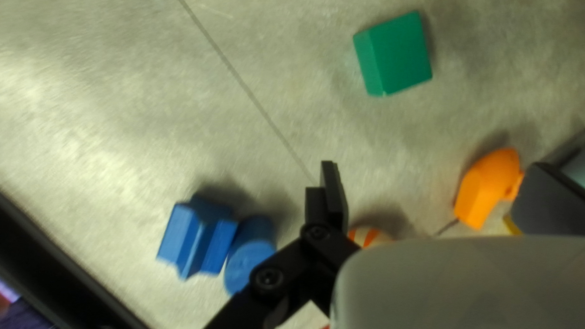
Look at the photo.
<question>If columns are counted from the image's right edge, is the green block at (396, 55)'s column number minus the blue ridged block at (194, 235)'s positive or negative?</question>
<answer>negative</answer>
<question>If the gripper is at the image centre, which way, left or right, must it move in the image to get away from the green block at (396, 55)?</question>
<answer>left</answer>
